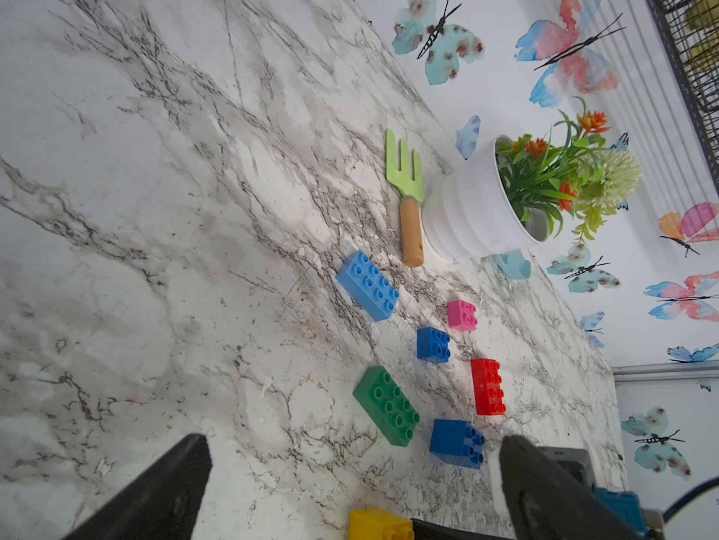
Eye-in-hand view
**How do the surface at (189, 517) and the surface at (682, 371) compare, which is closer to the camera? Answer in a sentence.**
The surface at (189, 517) is closest.

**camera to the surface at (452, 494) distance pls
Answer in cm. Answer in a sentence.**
The camera is 31 centimetres from the surface at (452, 494).

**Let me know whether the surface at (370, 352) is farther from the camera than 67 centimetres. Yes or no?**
No

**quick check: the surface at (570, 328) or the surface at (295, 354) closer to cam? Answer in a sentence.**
The closer one is the surface at (295, 354).

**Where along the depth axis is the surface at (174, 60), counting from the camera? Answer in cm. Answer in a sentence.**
I'd say 25 centimetres.

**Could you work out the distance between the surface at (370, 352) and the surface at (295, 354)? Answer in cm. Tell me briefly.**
Somewhere around 8 centimetres.

